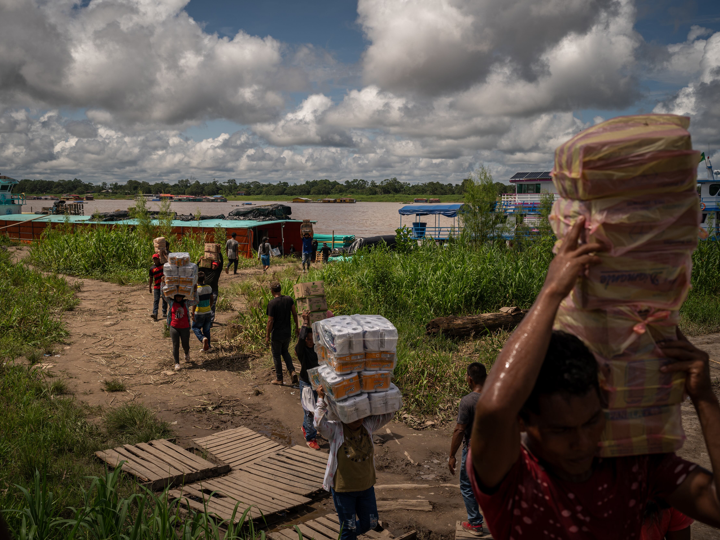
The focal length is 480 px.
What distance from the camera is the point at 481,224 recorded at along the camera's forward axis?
17747 mm

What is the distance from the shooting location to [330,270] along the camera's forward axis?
41.8 ft

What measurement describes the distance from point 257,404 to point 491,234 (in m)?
12.3

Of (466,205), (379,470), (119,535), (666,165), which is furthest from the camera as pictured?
(466,205)

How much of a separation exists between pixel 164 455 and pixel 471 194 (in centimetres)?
1476

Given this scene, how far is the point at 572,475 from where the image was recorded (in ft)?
4.88

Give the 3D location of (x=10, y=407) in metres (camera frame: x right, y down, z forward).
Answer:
(-4.46, 1.75, 6.03)

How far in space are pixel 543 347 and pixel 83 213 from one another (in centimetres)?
4734

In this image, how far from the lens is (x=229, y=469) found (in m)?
5.74

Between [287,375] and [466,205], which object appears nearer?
[287,375]

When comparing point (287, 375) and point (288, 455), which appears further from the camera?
point (287, 375)

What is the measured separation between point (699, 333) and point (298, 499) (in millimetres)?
10918

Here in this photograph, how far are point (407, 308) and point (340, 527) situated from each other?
702cm

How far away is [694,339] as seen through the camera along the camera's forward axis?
446 inches

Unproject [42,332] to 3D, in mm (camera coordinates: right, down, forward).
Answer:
(-6619, 1309, 9858)

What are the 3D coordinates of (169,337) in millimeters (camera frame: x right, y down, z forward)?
(-4283, 1512, 10731)

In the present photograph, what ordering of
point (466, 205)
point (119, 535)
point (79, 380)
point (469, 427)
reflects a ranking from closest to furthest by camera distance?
1. point (119, 535)
2. point (469, 427)
3. point (79, 380)
4. point (466, 205)

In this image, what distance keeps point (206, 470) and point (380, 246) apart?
10.2 metres

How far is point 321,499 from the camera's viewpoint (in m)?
5.42

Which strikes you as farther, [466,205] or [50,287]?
[466,205]

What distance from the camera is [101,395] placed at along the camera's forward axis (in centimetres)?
763

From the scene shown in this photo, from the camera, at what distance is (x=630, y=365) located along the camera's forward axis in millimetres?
1488

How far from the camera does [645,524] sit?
7.88 feet
